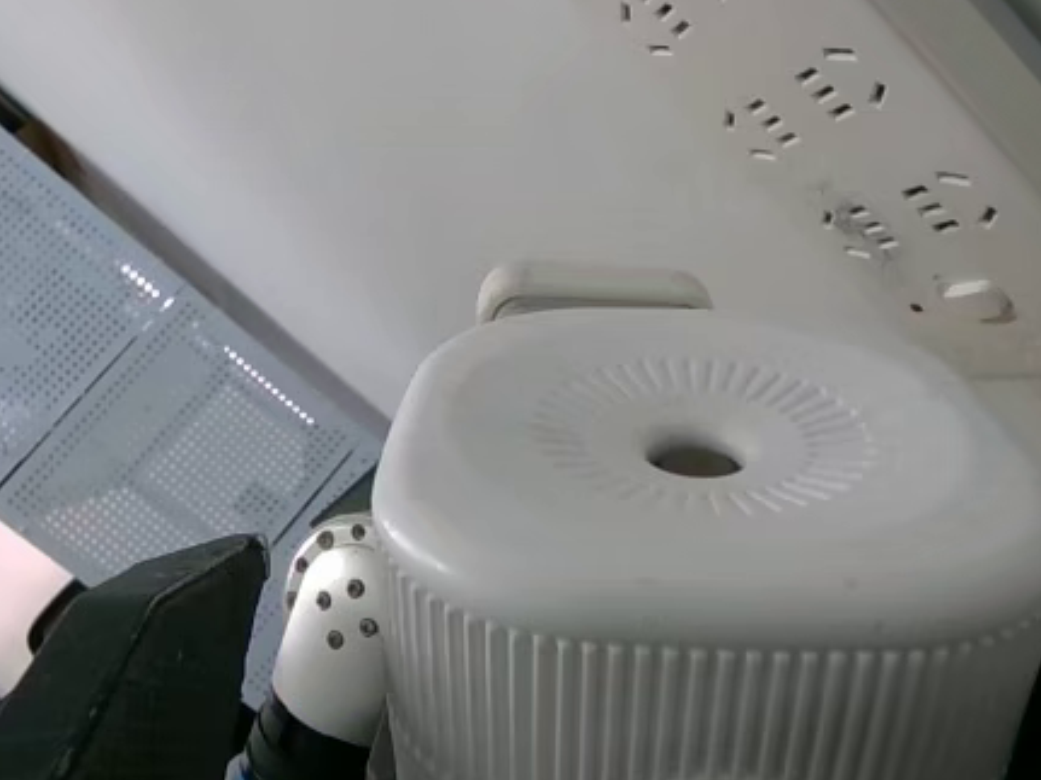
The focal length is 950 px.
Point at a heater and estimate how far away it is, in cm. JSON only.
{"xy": [708, 631], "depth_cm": 6.6}
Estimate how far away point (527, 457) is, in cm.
8.1
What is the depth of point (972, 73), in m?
0.199
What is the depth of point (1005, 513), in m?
0.073
